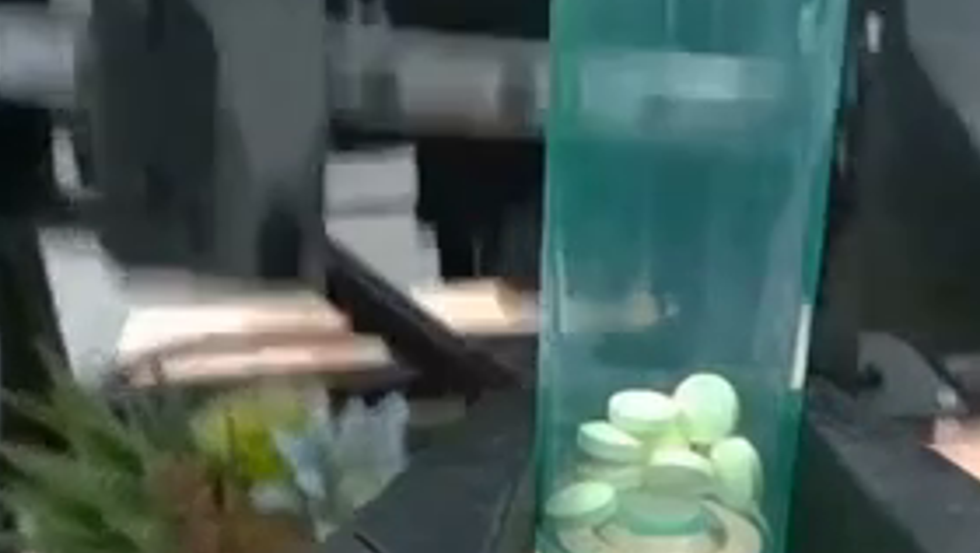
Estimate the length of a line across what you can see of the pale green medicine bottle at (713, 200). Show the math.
True span ≈ 2.3 cm
Edge pixels: (547, 175), (824, 217)
Span in the image = sqrt((824 - 547)^2 + (217 - 175)^2) = 280 px
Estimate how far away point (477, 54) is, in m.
0.17
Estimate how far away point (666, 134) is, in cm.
8.8
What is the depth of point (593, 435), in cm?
9.6
